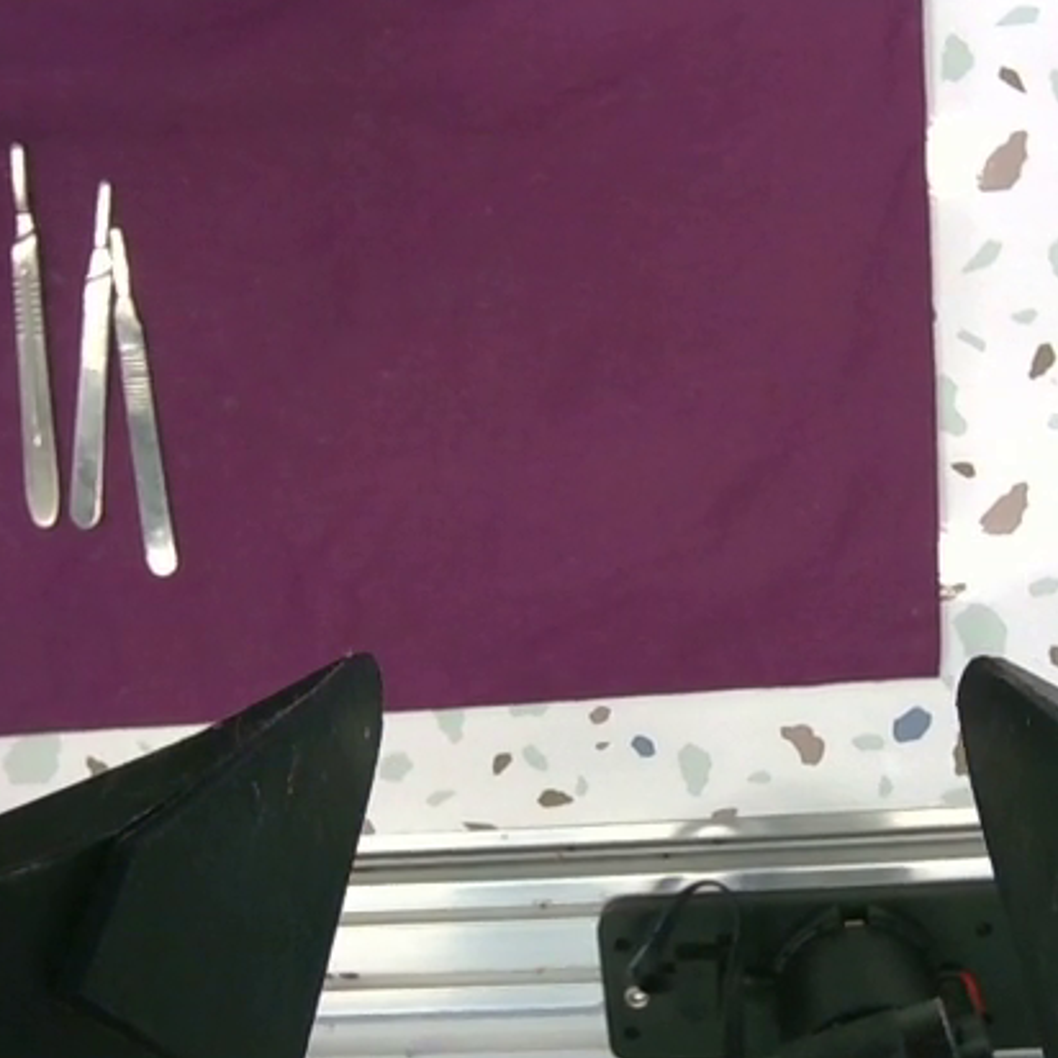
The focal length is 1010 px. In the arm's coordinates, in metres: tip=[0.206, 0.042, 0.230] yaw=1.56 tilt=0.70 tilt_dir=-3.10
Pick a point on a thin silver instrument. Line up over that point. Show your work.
Thin silver instrument: pixel (26, 252)
Spot straight below the gripper: (705, 501)
Offset right in the image ~ -0.243 m
Offset up in the image ~ 0.090 m
Image right, in the arm's axes = (cos(yaw), sin(yaw)) = (cos(1.56), sin(1.56)) = (0.011, 1.000)
Image up, in the arm's axes = (-sin(yaw), cos(yaw)) = (-1.000, 0.011)
Move = offset right * image right + offset up * image up = -0.243 * (0.011, 1.000) + 0.090 * (-1.000, 0.011) = (-0.093, -0.242) m
New position = tip + move = (0.206, 0.042) + (-0.093, -0.242) = (0.113, -0.200) m
Distance to move = sqrt((-0.093)**2 + (-0.242)**2) = 0.259 m
Lined up to begin with (within 0.02 m)? 0.259 >= 0.02, so no
